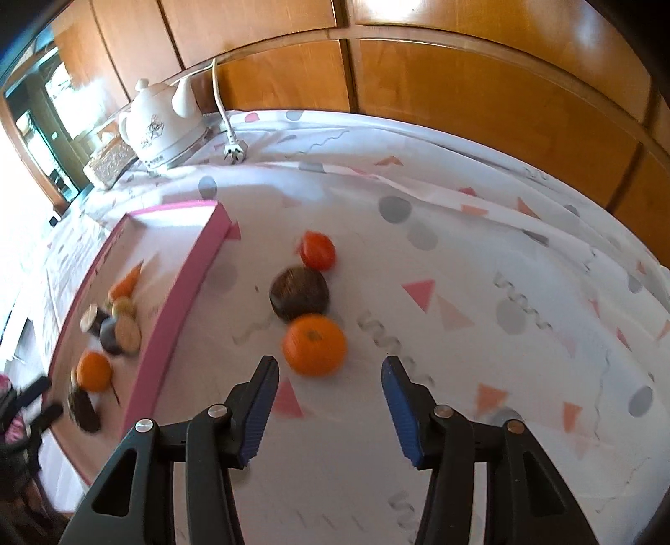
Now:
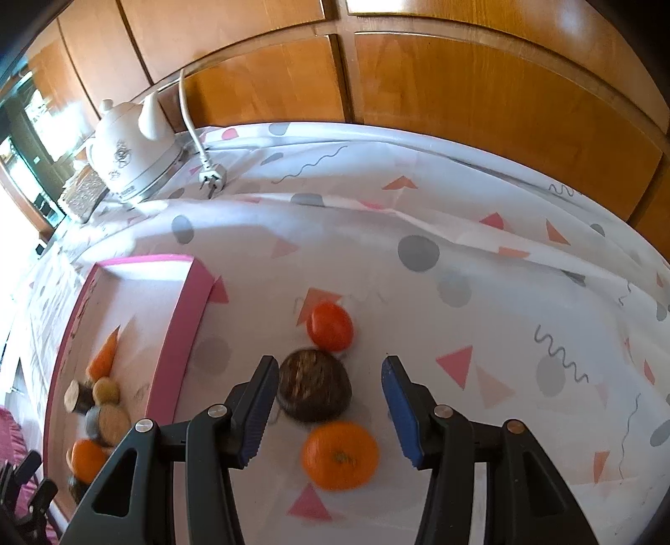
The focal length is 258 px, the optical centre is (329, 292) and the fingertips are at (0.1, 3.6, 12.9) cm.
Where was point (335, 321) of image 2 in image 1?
[322, 247]
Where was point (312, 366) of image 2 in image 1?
[300, 275]
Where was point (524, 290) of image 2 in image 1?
[486, 243]
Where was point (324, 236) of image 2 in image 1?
[321, 193]
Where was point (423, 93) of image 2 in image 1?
[414, 90]
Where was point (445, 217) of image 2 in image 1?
[422, 184]
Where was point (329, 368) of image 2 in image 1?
[313, 277]
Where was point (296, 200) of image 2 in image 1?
[302, 167]
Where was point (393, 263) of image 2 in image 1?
[374, 216]
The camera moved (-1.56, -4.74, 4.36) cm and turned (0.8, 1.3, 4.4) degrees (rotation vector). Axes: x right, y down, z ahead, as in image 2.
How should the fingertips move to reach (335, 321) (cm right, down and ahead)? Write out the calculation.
In image 1: (322, 247)
Lens distortion: small
With the camera's turn undone = (322, 247) rotated by (-0.8, -1.3, -4.4) degrees = (313, 252)
Disparity in y = 252 - 321 = -69 px
Pixels from centre = 252 - 292 = -40 px
Depth = (focal length · move down - pixels from centre · move ahead) / disparity = (258 · (-4.74) - (-40) · 4.36) / (-69) = (-1222.92 - (-174.4)) / (-69) = -1048.52 / (-69) = 15.2 cm
Right of the camera = (x - centre x) · depth / focal length = (335 - 329) · 15.2 / 258 = 0.4 cm
Down from the camera = (y - centre y) · depth / focal length = (321 - 292) · 15.2 / 258 = 1.7 cm
Offset = (right, down, depth) - fingertips = (0.4, 1.7, 15.2) - (0.1, 3.6, 12.9) = (0.3, -1.9, 2.3) cm
Between the fingers? no
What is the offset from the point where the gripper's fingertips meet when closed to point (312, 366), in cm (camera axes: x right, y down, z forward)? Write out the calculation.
In image 1: (300, 275)
Lens distortion: small
With the camera's turn undone = (300, 275) rotated by (-0.8, -1.3, -4.4) degrees = (293, 281)
Disparity in y = 281 - 366 = -85 px
Pixels from centre = 281 - 292 = -11 px
Depth = (focal length · move down - pixels from centre · move ahead) / disparity = (258 · (-4.74) - (-11) · 4.36) / (-85) = (-1222.92 - (-47.96)) / (-85) = -1174.96 / (-85) = 13.8 cm
Right of the camera = (x - centre x) · depth / focal length = (312 - 329) · 13.8 / 258 = -0.9 cm
Down from the camera = (y - centre y) · depth / focal length = (366 - 292) · 13.8 / 258 = 4.0 cm
Offset = (right, down, depth) - fingertips = (-0.9, 4.0, 13.8) - (0.1, 3.6, 12.9) = (-1.0, 0.4, 0.9) cm
Between the fingers? maybe
